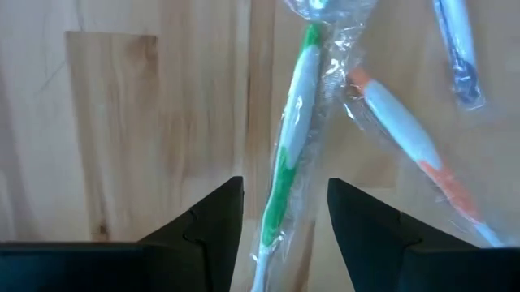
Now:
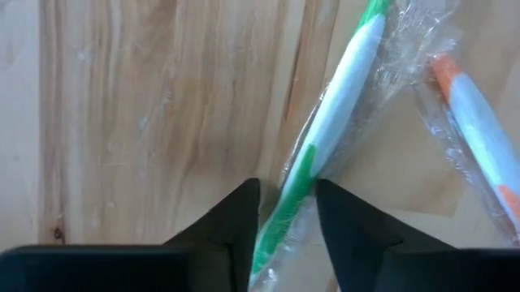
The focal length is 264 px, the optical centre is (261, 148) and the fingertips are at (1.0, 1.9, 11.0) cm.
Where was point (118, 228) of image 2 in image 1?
[142, 223]
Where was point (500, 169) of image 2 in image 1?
[417, 148]
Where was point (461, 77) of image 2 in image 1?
[373, 83]
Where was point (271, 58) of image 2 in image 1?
[230, 90]
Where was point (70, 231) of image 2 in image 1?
[110, 228]
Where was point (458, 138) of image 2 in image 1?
[382, 127]
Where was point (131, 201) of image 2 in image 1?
[148, 202]
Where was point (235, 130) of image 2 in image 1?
[213, 143]
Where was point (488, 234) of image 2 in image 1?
[423, 197]
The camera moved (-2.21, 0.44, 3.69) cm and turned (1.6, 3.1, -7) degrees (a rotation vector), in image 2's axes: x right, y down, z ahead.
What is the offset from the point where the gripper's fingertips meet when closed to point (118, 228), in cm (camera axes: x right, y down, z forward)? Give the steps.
Same point in image 1: (142, 223)
Lens distortion: small, but the parallax is too slight for a reliable depth
Depth ≈ 10.3 cm
Right of the camera = (x - centre x) × depth / focal length = (118 - 261) × 10.3 / 264 = -5.6 cm
Down from the camera = (y - centre y) × depth / focal length = (228 - 148) × 10.3 / 264 = 3.1 cm
Offset = (right, down, depth) - fingertips = (-5.6, 3.1, 10.3) - (1.0, 1.9, 11.0) = (-6.6, 1.2, -0.7) cm
Would closing now pinch that exact spot? no
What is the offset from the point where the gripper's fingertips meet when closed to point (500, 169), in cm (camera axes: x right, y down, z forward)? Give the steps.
Same point in image 1: (417, 148)
Lens distortion: small
Corrected for the turn = (417, 148) rotated by (-1.6, -3.1, 7) degrees = (397, 173)
Shift in x = 397 - 500 = -103 px
Pixels from centre = 397 - 261 = 136 px
Depth = (focal length × move right - pixels from centre × move ahead) / shift = (264 × (-2.21) - 136 × 3.69) / (-103) = (-583.44 - 501.84) / (-103) = -1085.28 / (-103) = 10.5 cm
Right of the camera ≈ 9.7 cm
Down from the camera ≈ 0.9 cm
Offset = (right, down, depth) - fingertips = (9.7, 0.9, 10.5) - (1.0, 1.9, 11.0) = (8.7, -1.0, -0.5) cm
Would closing now pinch that exact spot? no
